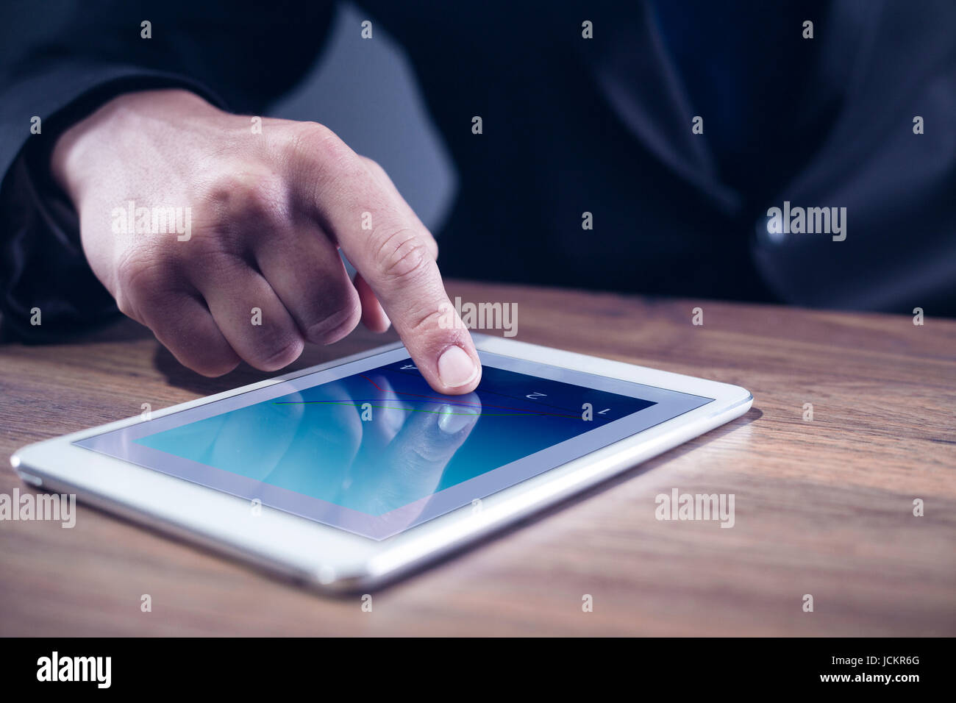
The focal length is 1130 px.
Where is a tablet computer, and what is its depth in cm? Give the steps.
Position in the image: (379, 455)
Endpoints: (23, 478), (746, 409)
Size in the image = sqrt((746 - 23)^2 + (478 - 409)^2) = 726 px
Physical size: about 22.5 cm
Depth = focal length * physical size / size in the image = 1130 * 22.5 / 726 = 35.0 cm
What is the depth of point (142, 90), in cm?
51.7
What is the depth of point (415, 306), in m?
0.423
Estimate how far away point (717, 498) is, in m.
0.343
